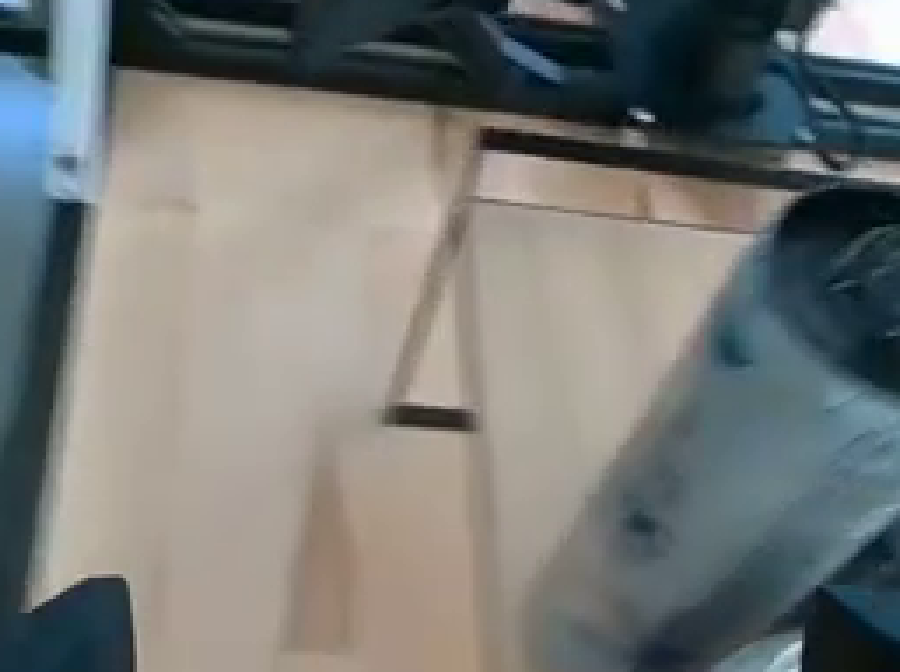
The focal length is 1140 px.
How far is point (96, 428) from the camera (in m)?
0.516
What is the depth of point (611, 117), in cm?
69.9
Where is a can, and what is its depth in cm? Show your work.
Location: (789, 467)
Edge pixels: (670, 372), (854, 556)
Span in the image = sqrt((854 - 670)^2 + (556 - 372)^2) = 260 px
Physical span ≈ 5.4 cm
Distance from the camera = focal length * physical span / span in the image = 1140 * 5.4 / 260 = 23.7 cm
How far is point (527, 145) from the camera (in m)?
0.675
